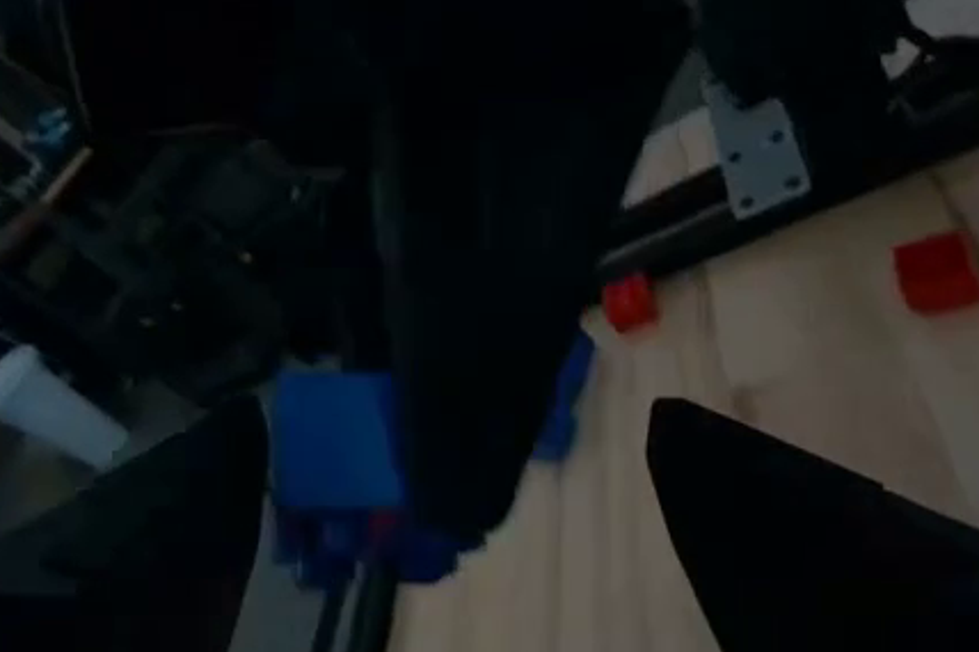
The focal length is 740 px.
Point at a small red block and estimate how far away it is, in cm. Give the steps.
Location: (941, 284)
Opposite edges: (926, 238), (948, 310)
Size in the image = √((948 - 926)² + (310 - 238)²) = 75 px
True size ≈ 3.9 cm
Distance = focal length × true size / size in the image = 740 × 3.9 / 75 = 38.5 cm
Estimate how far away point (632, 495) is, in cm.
44.2
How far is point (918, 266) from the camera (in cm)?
38.5
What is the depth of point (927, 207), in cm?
42.7
